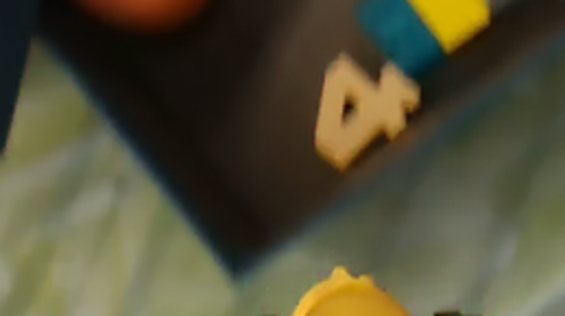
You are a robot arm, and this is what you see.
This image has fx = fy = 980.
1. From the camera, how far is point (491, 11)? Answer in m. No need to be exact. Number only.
0.34
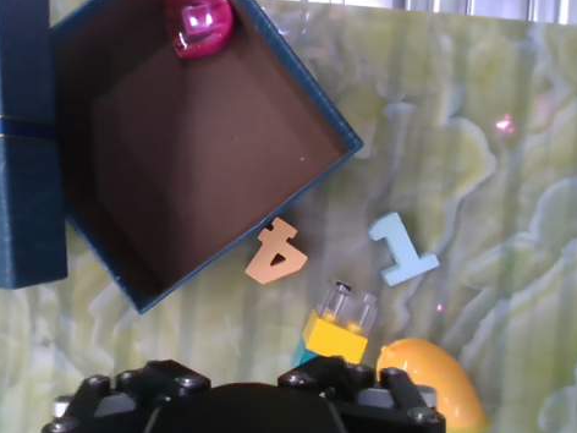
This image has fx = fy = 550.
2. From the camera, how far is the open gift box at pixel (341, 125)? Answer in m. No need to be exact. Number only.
0.28
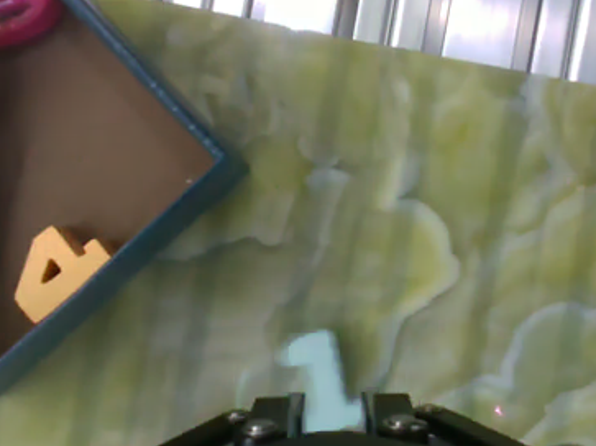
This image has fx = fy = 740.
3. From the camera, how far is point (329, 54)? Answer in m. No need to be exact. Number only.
0.32
